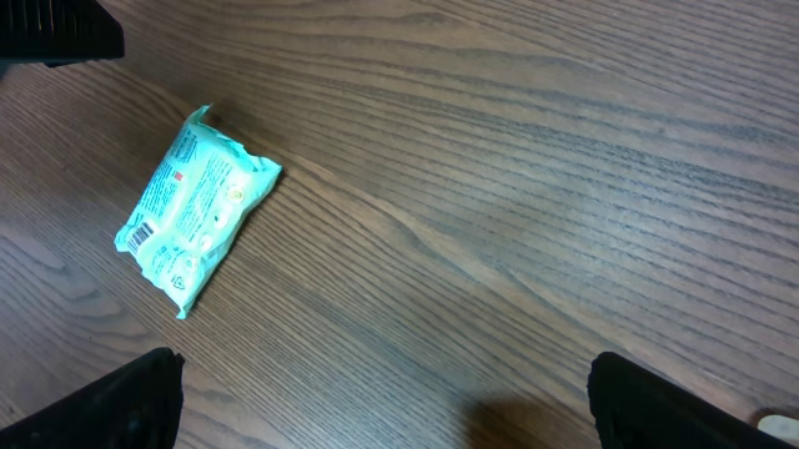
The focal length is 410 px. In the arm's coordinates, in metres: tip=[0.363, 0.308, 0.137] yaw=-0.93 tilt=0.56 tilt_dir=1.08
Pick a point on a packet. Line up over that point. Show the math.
Packet: pixel (194, 208)
Going straight down, the gripper lands at: (461, 301)
Error right in the picture ≈ -0.168 m
Error up in the picture ≈ 0.056 m
Picture right, in the arm's axes = (cos(yaw), sin(yaw)) = (cos(-0.93), sin(-0.93)) = (0.598, -0.802)
Picture up, in the arm's axes = (-sin(yaw), cos(yaw)) = (0.802, 0.598)
Move = error right × picture right + error up × picture up = -0.168 × (0.598, -0.802) + 0.056 × (0.802, 0.598) = (-0.056, 0.168) m
Target = tip + move = (0.363, 0.308) + (-0.056, 0.168) = (0.307, 0.476) m
Length of the move = √((-0.056)² + 0.168²) = 0.177 m
Lined up before the move (within 0.02 m)? 0.177 ≥ 0.02, so no
